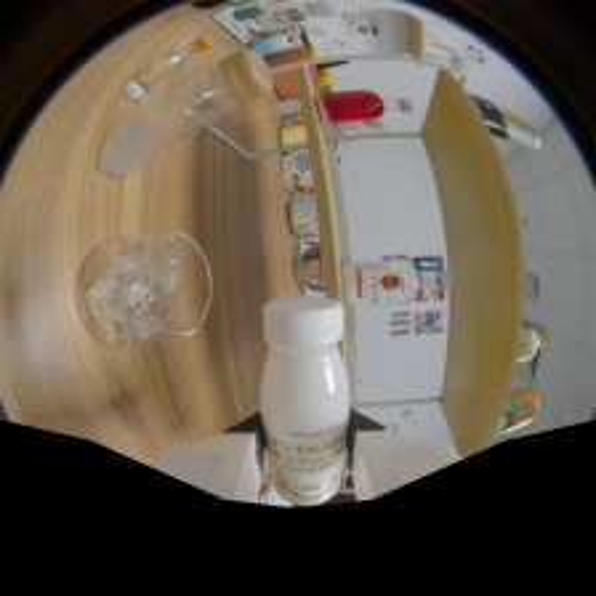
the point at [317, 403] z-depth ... 9.1 cm
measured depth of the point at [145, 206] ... 16.8 cm
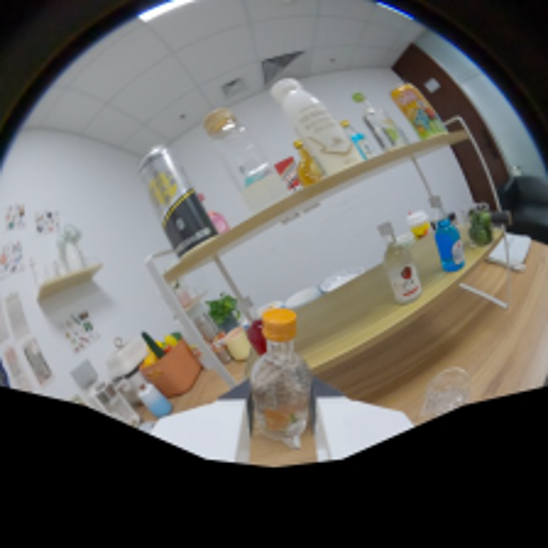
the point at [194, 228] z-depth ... 20.7 cm
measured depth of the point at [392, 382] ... 29.1 cm
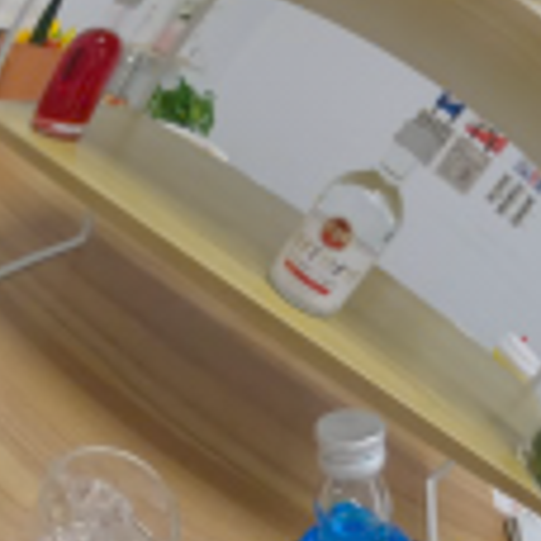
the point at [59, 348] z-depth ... 29.8 cm
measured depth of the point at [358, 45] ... 178.2 cm
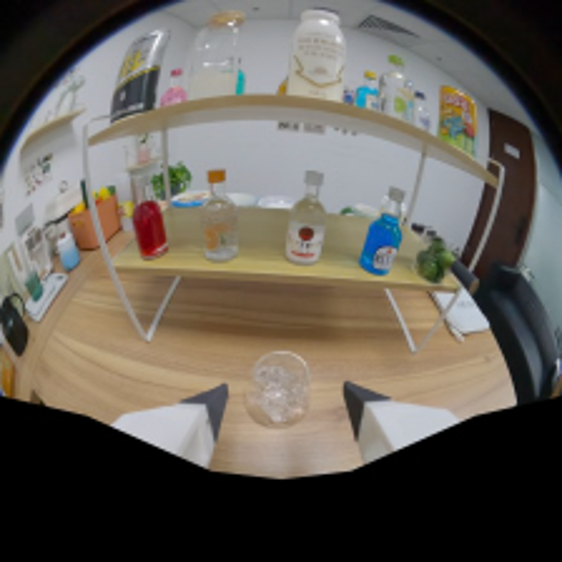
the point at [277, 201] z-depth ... 63.9 cm
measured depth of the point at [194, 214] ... 34.2 cm
